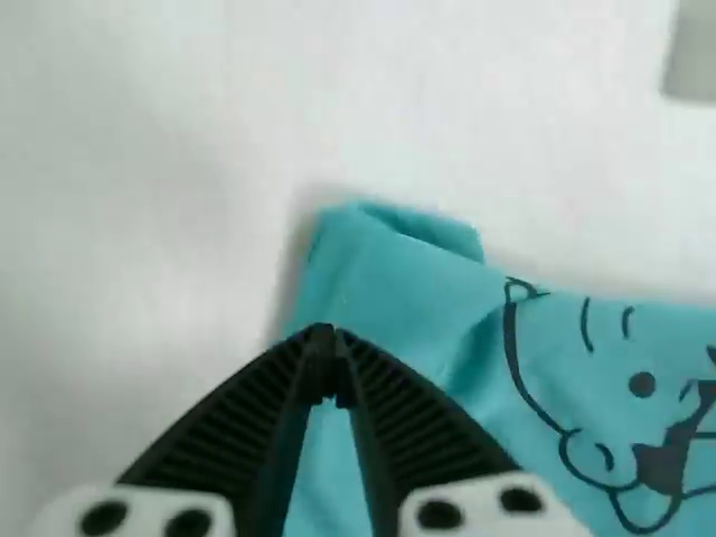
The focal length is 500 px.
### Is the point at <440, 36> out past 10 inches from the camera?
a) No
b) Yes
a

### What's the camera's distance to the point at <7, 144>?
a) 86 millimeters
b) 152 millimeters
b

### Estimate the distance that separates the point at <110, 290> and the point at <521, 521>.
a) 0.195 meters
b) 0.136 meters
b

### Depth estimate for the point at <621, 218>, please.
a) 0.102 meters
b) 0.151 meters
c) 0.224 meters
b

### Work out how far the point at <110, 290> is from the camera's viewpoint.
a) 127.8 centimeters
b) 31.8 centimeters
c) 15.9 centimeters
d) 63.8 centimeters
c

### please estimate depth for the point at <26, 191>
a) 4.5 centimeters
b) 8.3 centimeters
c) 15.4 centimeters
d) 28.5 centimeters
c

